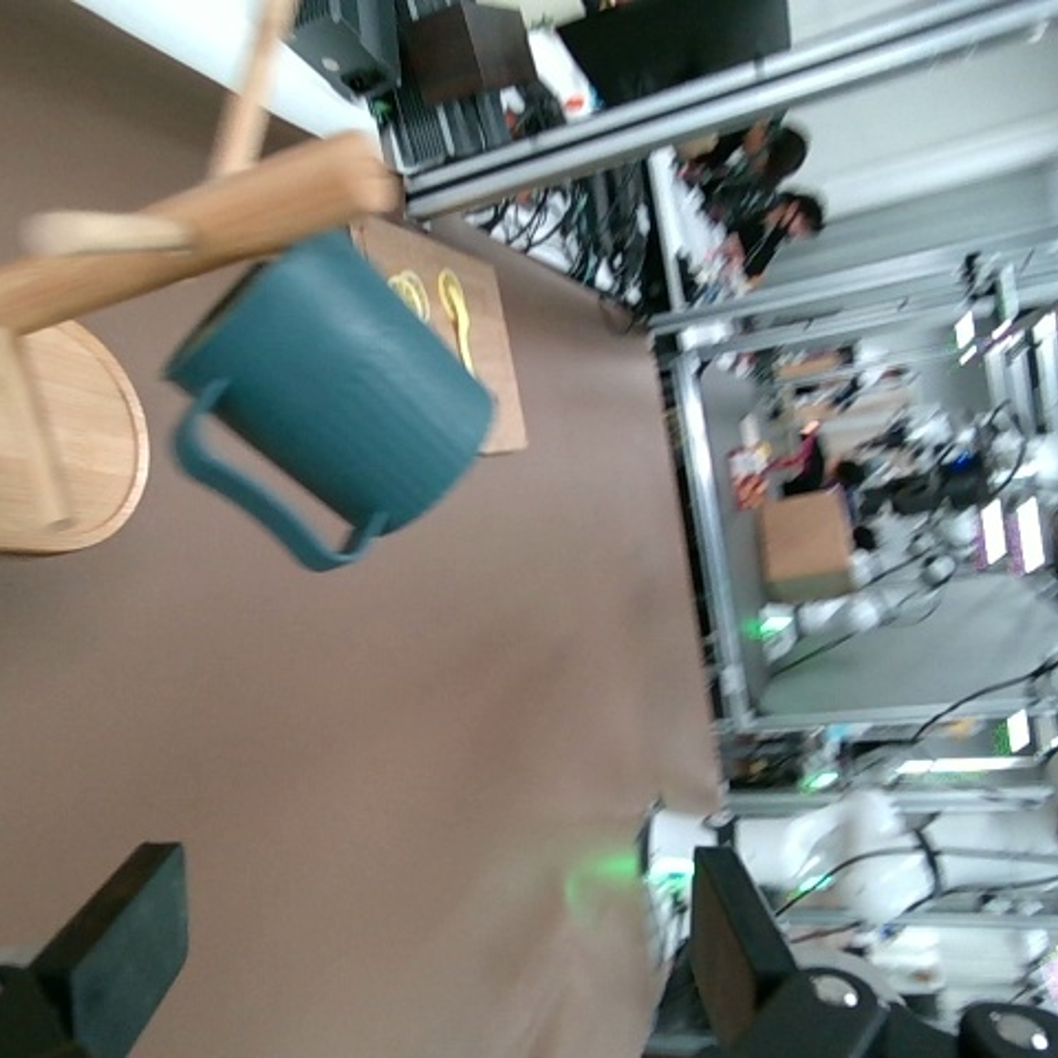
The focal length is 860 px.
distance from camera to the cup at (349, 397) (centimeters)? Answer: The camera is 27.8 cm from the cup at (349, 397).
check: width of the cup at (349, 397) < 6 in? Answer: Yep
